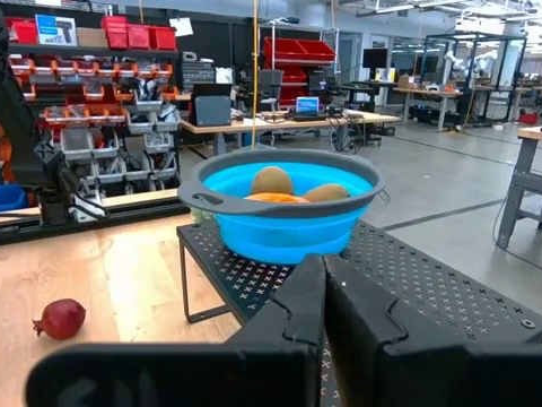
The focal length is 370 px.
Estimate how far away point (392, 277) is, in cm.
35.3
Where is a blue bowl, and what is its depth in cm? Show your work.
Pixel: (273, 232)
Opposite edges: (186, 203), (365, 209)
Size in pixels = sqrt((365 - 186)^2 + (209 - 203)^2) = 179 px
True size: about 16.2 cm
Depth = focal length * true size / size in pixels = 370 * 16.2 / 179 = 33.5 cm
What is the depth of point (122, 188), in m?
2.355
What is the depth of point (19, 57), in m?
1.986
